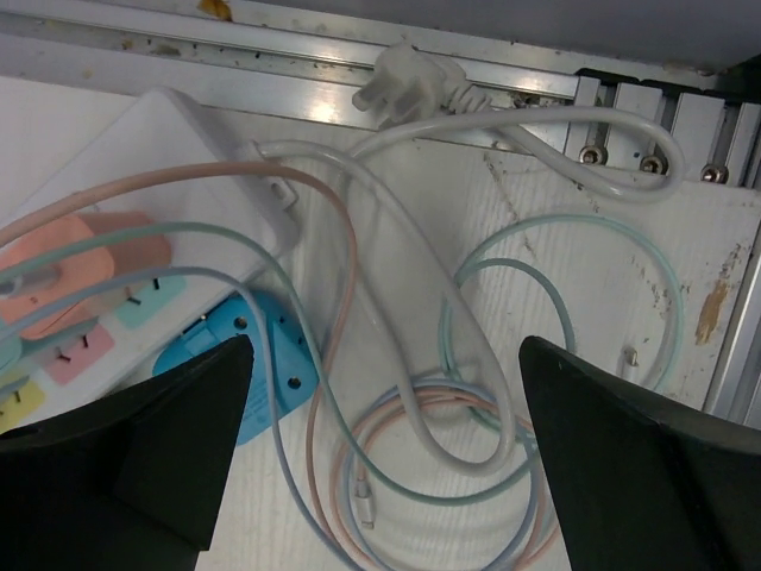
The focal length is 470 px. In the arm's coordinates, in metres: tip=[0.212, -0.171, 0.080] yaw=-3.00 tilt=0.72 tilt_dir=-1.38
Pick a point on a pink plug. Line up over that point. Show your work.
Pink plug: at (81, 271)
Going straight down, the gripper lands at: (394, 306)
Gap right in the image ≈ -0.094 m
Gap up in the image ≈ 0.026 m
Image right, in the arm's axes = (cos(yaw), sin(yaw)) = (cos(-3.00), sin(-3.00)) = (-0.990, -0.141)
Image up, in the arm's axes = (-sin(yaw), cos(yaw)) = (0.141, -0.990)
Move = gap right × image right + gap up × image up = -0.094 × (-0.990, -0.141) + 0.026 × (0.141, -0.990) = (0.097, -0.012) m
Target = tip + move = (0.212, -0.171) + (0.097, -0.012) = (0.309, -0.183) m
Length of the move = √(0.097² + (-0.012)²) = 0.098 m
Already lined up (within 0.02 m)? 0.098 ≥ 0.02, so no
